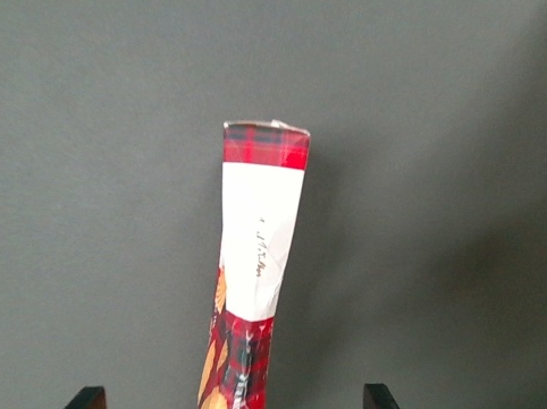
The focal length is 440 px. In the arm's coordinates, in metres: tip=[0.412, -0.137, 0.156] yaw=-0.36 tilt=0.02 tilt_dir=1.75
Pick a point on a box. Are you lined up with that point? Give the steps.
Box: at (244, 357)
Going straight down, the gripper lands at: (239, 343)
Error right in the picture: about 0.002 m
Error up in the picture: about -0.007 m
Picture right, in the arm's axes = (cos(yaw), sin(yaw)) = (cos(-0.36), sin(-0.36)) = (0.936, -0.352)
Picture up, in the arm's axes = (-sin(yaw), cos(yaw)) = (0.352, 0.936)
Move = error right * picture right + error up * picture up = 0.002 * (0.936, -0.352) + (-0.007) * (0.352, 0.936) = (-0.001, -0.007) m
New position = tip + move = (0.412, -0.137) + (-0.001, -0.007) = (0.411, -0.144) m
Length of the move = sqrt((-0.001)^2 + (-0.007)^2) = 0.007 m
Lined up (within 0.02 m)? 0.007 < 0.02, so yes
